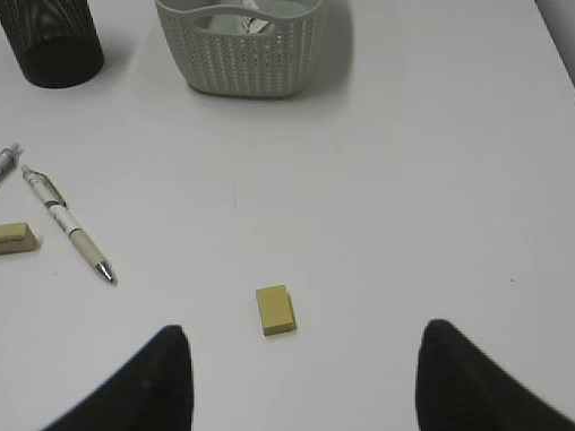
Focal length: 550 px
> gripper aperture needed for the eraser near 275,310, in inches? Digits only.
0.9
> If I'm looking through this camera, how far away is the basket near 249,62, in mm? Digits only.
488
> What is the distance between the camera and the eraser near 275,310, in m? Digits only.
0.375
